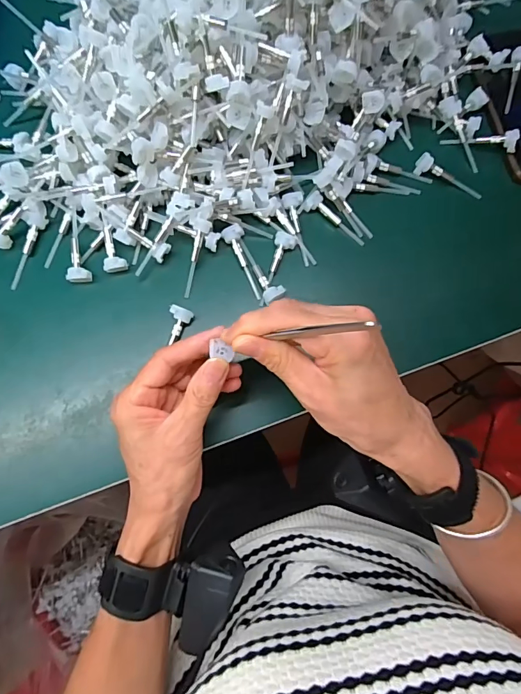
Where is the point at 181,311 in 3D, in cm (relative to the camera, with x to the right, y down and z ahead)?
(-6.4, -2.9, 34.2)

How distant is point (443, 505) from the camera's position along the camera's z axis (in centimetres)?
26.5

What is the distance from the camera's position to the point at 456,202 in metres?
0.385

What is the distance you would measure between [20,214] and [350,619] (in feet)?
1.280

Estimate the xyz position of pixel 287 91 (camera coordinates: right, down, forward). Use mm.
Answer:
(21, -202, 325)

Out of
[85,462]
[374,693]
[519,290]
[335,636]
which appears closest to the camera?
[374,693]

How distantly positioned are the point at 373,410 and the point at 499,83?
15.32 inches

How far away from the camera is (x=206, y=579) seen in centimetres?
27.6

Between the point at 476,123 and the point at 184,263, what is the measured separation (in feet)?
0.996

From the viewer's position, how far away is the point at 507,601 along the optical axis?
30.6 cm

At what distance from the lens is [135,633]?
286 millimetres

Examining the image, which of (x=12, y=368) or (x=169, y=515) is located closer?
(x=169, y=515)

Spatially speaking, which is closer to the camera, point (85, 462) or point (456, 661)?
point (456, 661)

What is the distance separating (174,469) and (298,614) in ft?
0.453

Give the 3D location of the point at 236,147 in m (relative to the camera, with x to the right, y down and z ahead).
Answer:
(-0.020, -0.171, 0.354)

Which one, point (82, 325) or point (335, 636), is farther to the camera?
point (82, 325)

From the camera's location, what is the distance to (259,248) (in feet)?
1.196

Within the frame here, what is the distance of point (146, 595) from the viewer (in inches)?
10.94

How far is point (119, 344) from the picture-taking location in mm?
346

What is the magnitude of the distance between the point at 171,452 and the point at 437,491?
16.8cm

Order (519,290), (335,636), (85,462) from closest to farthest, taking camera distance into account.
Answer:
(335,636) → (85,462) → (519,290)

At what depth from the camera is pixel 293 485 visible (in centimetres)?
56.7

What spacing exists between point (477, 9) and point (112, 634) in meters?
0.620
